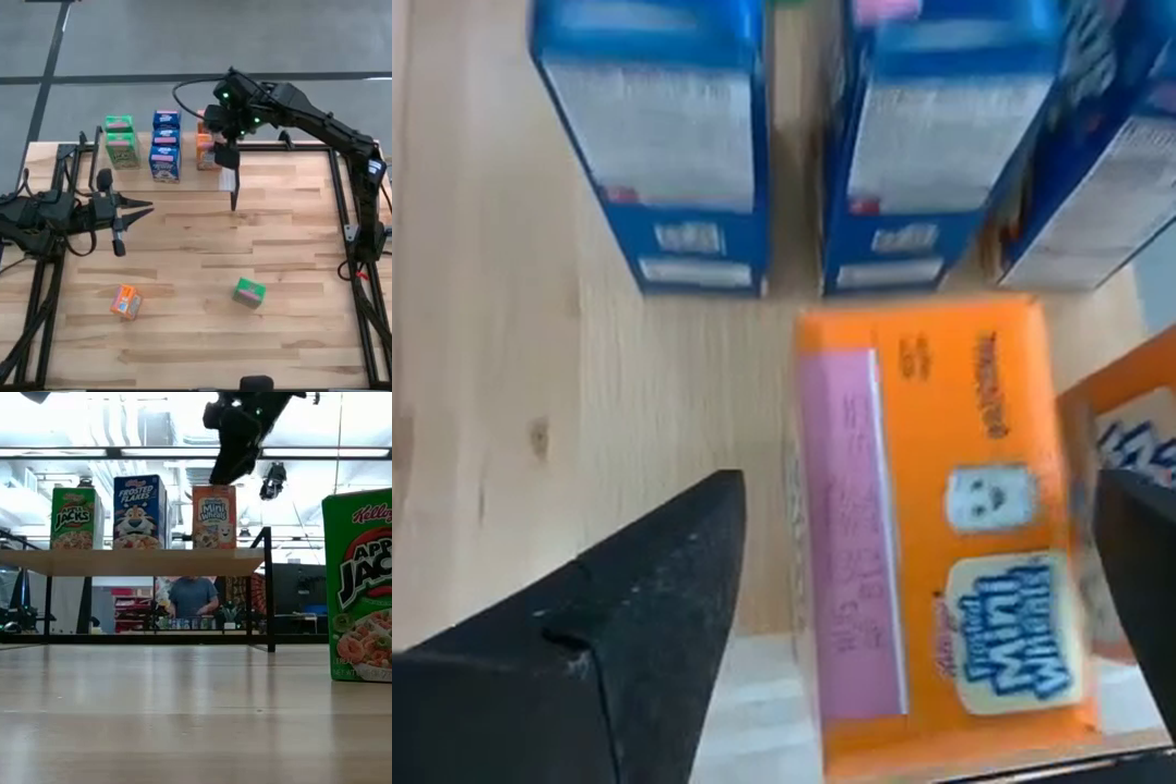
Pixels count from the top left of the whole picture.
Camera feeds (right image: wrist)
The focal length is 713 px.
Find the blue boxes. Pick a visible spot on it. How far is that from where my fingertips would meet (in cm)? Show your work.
Where the fingertips would meet: pixel (941, 510), depth ≈ 10.9 cm
Blue boxes: pixel (897, 130), depth ≈ 14.8 cm
Forward = object depth - fingertip depth = 14.8 - 10.9 = 3.9 cm
Right of the fingertips ≈ -0.5 cm
Down from the fingertips ≈ -7.3 cm
Distance = √(forward² + right² + down²) = √(3.9² + (-0.5)² + (-7.3)²) = 8.3 cm
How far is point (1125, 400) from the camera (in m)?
0.165
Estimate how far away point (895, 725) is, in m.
0.095
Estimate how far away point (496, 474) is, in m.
0.354
